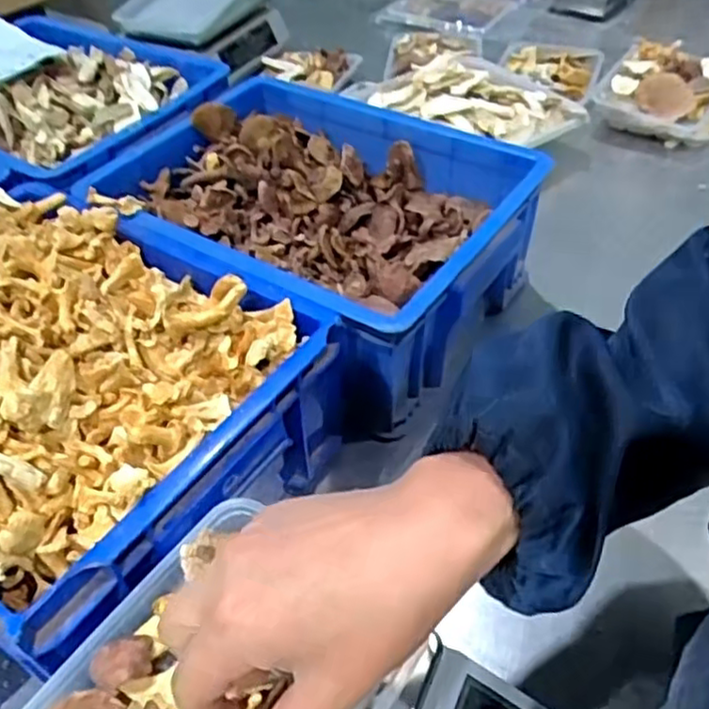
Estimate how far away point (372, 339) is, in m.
0.569
